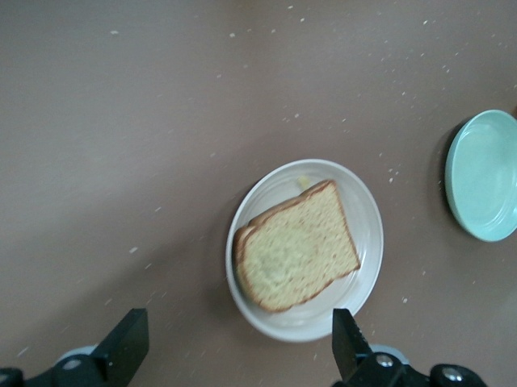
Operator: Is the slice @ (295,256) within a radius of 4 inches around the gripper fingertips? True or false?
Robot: False.
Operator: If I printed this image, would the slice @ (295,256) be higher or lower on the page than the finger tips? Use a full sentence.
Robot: In the image, the slice @ (295,256) appears higher than the finger tips.
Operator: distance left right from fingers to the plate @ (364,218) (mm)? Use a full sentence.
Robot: Compared with the fingertips, the plate @ (364,218) sits off to the side by 136 millimetres to the right.
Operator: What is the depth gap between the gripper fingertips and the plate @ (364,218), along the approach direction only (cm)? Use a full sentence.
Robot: The along-axis distance from the fingertips to the plate @ (364,218) works out to 21.8 centimetres.
